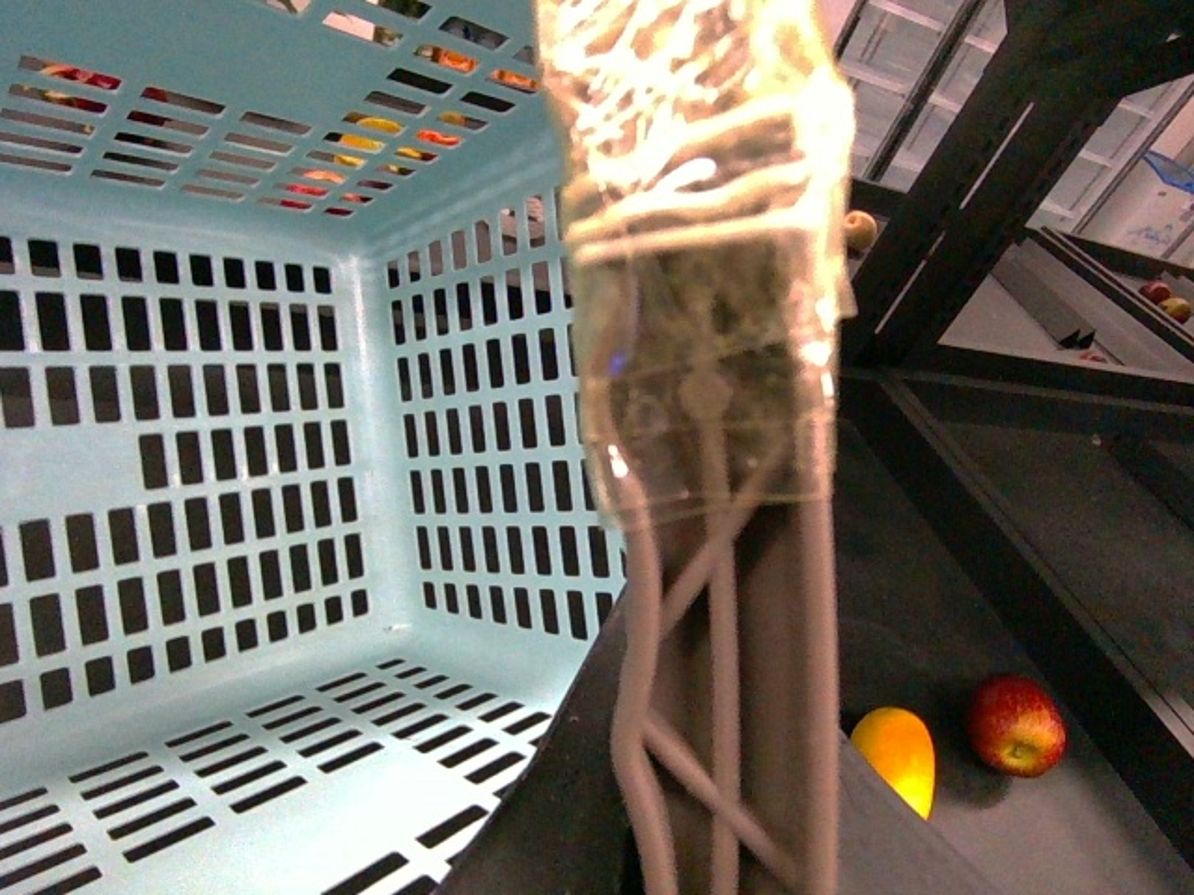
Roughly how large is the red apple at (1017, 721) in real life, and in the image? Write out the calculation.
Actual size ≈ 8.9 cm
Edge pixels: (1017, 675), (1017, 774)
Size in the image = 774 - 675 = 99 px
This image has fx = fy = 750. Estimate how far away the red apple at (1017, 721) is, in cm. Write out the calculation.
Distance = focal length · actual size / size in the image = 750 · 8.9 / 99 = 67.4 cm
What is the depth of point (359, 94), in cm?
23.3
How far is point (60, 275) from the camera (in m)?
0.28
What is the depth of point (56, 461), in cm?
26.8
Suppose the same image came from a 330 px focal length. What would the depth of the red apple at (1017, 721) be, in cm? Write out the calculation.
Distance = focal length · actual size / size in the image = 330 · 8.9 / 99 = 29.7 cm
